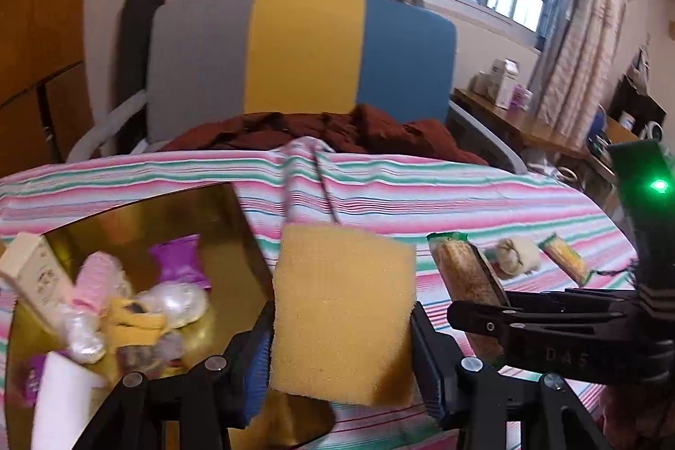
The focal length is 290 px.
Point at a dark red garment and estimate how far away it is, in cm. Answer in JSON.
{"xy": [368, 130], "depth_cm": 73.3}
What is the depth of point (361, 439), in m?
0.177
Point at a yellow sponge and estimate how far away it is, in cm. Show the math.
Position in the image: (344, 284)
Edges: (275, 312), (409, 317)
Span in the image = sqrt((409 - 275)^2 + (317 - 312)^2) = 134 px
Physical span: about 5.0 cm
Distance = focal length * physical span / span in the image = 290 * 5.0 / 134 = 10.8 cm
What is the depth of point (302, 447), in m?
0.140
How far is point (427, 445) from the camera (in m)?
0.174
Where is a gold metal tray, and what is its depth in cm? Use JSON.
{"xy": [289, 421], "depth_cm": 18.4}
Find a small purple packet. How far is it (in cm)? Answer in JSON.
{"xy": [176, 256], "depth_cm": 24.9}
